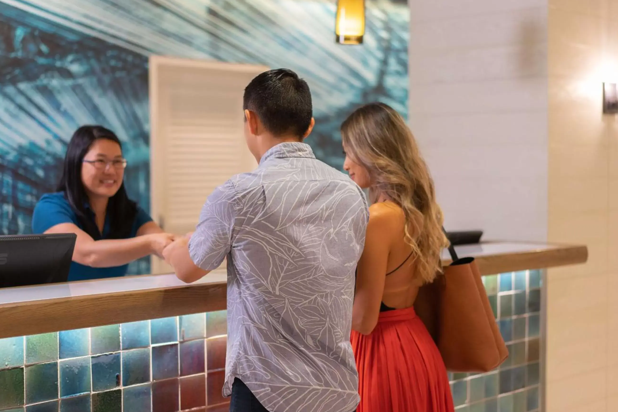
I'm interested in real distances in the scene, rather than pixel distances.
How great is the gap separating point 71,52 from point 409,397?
3.73 m

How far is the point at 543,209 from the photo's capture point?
11.9ft

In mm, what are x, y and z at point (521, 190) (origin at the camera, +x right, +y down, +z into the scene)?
(1028, -77, 3707)

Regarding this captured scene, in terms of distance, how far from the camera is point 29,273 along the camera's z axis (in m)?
2.22

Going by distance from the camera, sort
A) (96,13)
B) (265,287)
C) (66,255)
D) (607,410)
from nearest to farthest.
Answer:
(265,287) < (66,255) < (607,410) < (96,13)

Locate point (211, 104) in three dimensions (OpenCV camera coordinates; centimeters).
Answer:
(-75, -78, 593)

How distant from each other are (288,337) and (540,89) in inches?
94.8

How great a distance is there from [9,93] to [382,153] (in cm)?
345

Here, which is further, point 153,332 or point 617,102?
point 617,102

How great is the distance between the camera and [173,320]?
2.30 meters

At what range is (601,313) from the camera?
392 centimetres

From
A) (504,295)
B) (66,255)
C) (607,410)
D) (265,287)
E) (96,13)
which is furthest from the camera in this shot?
(96,13)

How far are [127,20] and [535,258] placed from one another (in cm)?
343

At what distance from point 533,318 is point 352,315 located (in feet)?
5.65

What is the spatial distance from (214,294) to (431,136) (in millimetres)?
2232

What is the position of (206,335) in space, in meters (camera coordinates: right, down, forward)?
(-0.32, 0.40, 2.37)

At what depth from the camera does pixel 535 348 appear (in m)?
3.51

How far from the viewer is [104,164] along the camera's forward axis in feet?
10.2

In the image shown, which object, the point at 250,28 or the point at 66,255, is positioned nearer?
the point at 66,255

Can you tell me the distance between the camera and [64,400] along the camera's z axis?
6.87 feet

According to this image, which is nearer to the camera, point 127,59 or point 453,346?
point 453,346

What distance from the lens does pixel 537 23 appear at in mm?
3618

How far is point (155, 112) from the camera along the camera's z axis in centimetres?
546
